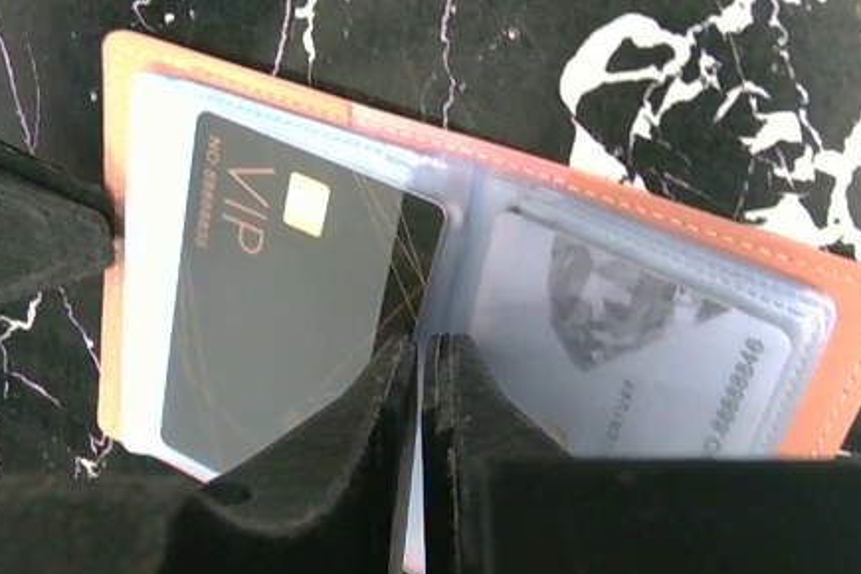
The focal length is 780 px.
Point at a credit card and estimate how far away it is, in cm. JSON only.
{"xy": [636, 363], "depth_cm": 14.1}
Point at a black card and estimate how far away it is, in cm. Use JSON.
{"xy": [307, 254], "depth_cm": 15.3}
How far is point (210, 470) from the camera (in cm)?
18.5
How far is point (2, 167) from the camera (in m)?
0.15
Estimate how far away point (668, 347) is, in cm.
13.8
